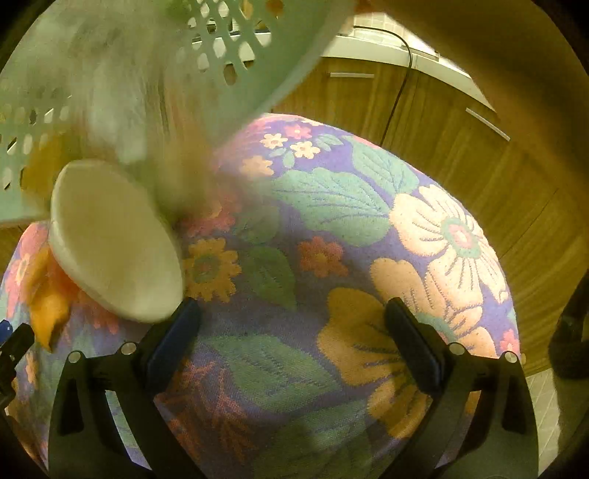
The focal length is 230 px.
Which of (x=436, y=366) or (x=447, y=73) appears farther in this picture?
(x=447, y=73)

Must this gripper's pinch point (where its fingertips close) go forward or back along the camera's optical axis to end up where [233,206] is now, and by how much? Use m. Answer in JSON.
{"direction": "forward", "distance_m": 0.026}

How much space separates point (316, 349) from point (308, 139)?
0.186 m

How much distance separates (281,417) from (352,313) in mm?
64

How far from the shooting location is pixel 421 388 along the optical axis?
6.4 cm

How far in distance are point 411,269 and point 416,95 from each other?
650 mm

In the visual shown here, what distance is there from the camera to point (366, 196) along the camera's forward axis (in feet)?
0.528

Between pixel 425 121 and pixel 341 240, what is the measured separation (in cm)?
63.7

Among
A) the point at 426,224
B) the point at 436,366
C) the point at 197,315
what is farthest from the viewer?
the point at 426,224

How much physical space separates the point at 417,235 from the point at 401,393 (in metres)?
0.102

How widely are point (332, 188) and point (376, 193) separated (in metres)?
0.034

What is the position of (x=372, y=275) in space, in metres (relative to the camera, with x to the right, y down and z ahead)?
(0.045, 0.021, 0.125)

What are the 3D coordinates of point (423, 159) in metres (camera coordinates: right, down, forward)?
(0.409, -0.252, 0.602)

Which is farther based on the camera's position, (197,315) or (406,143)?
(406,143)

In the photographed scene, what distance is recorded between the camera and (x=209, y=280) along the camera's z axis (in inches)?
4.83

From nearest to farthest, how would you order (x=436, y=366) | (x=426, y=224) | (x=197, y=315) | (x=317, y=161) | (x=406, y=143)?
(x=436, y=366) < (x=197, y=315) < (x=426, y=224) < (x=317, y=161) < (x=406, y=143)

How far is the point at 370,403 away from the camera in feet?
0.274

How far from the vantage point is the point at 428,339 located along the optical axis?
72 mm

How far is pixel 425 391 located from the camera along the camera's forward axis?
6.1 centimetres

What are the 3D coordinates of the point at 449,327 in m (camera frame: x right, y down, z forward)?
(0.090, 0.051, 0.103)

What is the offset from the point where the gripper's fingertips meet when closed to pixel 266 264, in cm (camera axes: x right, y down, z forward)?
(-1.7, -2.2, 0.0)

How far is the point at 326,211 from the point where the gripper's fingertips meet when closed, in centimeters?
6.4

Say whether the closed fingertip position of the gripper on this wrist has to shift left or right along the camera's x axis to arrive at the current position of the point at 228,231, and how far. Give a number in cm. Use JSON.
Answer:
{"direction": "left", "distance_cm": 4.4}

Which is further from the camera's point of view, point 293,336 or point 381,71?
point 381,71

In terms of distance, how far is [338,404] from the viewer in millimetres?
84

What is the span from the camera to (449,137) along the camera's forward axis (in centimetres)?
48.5

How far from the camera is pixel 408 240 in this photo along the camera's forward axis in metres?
0.138
